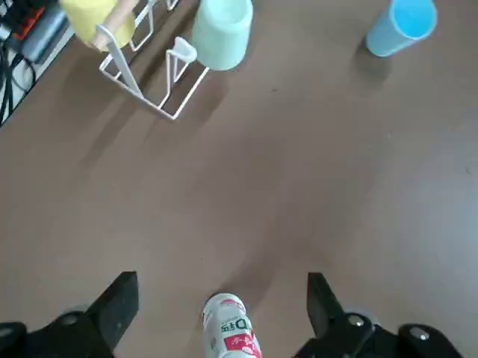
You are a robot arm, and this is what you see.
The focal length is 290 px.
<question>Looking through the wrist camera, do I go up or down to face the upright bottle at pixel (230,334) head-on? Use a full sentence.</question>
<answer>For the jaws to point directly at the upright bottle at pixel (230,334), the camera frame direction is down.</answer>
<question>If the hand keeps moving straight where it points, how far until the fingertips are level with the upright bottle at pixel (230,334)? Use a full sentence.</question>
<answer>The approach-axis offset between the TCP and the upright bottle at pixel (230,334) is 6.3 inches.</answer>
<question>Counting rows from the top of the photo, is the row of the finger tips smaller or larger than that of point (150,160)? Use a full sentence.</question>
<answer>The row number is larger for the finger tips.</answer>
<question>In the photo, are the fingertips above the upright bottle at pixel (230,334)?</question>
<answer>Yes.</answer>
